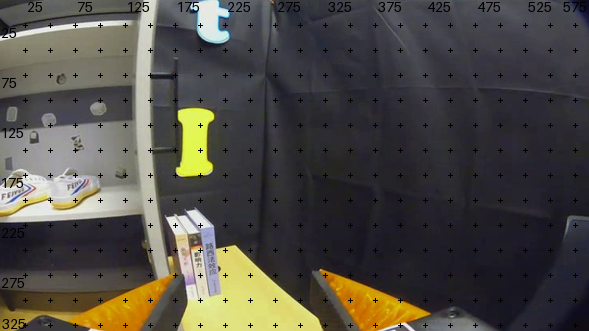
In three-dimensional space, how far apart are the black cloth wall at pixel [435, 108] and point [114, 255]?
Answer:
104 centimeters
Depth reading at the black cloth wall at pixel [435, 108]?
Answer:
69 centimeters
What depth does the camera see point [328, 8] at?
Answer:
89 centimeters
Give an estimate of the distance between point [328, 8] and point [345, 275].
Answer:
125 centimeters
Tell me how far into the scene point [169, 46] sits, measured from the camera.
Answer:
80 centimeters
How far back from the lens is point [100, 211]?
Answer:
39 centimeters
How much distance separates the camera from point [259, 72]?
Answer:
112 centimeters
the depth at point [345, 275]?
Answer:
96 centimeters
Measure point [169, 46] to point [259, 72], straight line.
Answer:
45 centimeters
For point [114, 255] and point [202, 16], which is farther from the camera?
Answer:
Point [202, 16]
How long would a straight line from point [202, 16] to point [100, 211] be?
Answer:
98 centimeters
